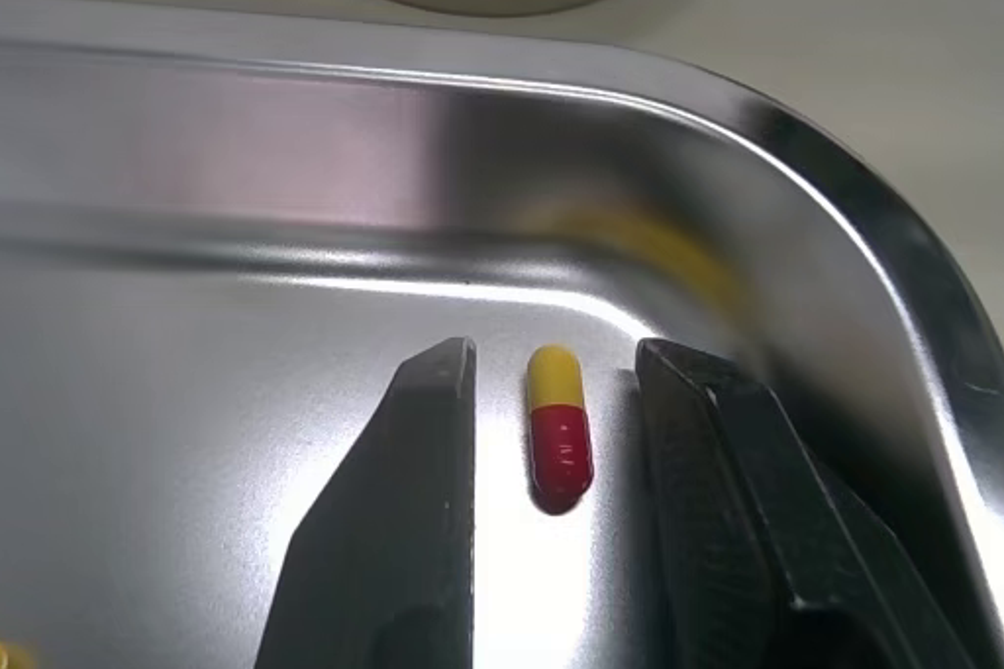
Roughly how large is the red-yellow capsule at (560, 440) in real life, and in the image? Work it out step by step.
True size ≈ 2.2 cm
Edge pixels: (556, 345), (564, 508)
Size in the image = √((564 - 556)² + (508 - 345)²) = 163 px
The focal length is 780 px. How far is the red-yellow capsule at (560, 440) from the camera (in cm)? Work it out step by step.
Distance = focal length · true size / size in the image = 780 · 2.2 / 163 = 10.5 cm
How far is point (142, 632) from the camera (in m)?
0.086
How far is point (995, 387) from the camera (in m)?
0.084
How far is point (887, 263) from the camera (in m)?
0.091
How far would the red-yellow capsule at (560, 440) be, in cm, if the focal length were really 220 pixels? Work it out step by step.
Distance = focal length · true size / size in the image = 220 · 2.2 / 163 = 3.0 cm
